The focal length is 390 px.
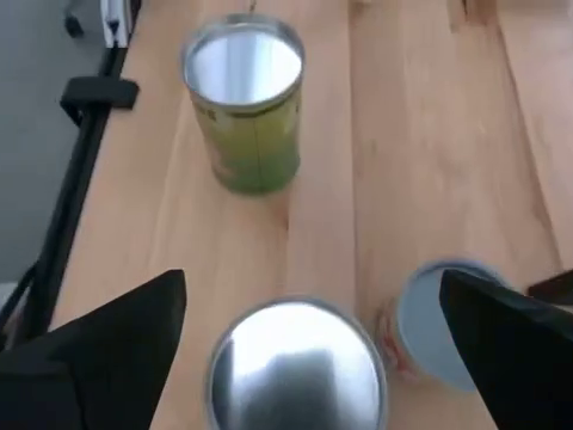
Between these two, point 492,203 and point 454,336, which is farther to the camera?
point 492,203

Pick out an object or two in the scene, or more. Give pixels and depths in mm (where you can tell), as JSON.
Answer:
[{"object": "blue-grey-topped can", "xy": [436, 323]}, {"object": "silver-topped can", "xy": [297, 366], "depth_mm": 145}]

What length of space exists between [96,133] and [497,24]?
1.190 feet

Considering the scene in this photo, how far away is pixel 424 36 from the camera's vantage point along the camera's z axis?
1.135ft

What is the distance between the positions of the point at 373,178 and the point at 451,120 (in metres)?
0.086

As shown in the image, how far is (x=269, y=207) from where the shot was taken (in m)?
0.278

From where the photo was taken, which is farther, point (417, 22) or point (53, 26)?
point (53, 26)

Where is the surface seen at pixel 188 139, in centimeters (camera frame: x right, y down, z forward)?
(-7.8, -6.0, 30.4)

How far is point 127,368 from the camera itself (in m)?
0.072

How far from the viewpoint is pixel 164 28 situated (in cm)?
35.7

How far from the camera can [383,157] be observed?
0.295 metres

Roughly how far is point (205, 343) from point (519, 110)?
0.298m

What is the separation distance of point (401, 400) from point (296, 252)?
11.0 centimetres

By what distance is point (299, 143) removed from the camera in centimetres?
27.4

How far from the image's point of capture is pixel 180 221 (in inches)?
10.80

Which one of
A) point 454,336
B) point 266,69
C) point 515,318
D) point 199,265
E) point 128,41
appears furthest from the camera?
point 128,41

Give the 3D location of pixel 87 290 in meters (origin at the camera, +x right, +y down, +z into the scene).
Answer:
(-0.132, 0.050, 0.253)

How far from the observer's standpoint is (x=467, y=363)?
0.095 meters
